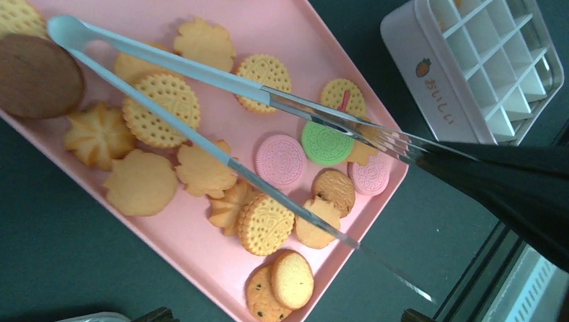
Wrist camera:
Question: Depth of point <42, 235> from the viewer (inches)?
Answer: 6.7 in

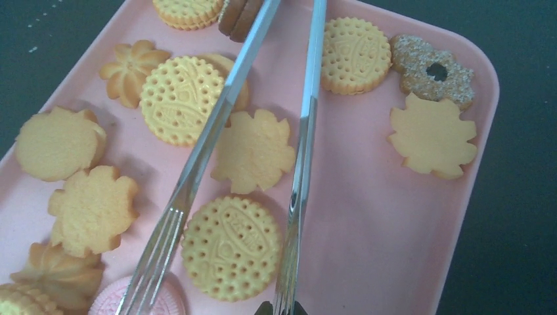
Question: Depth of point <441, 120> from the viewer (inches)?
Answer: 5.5 in

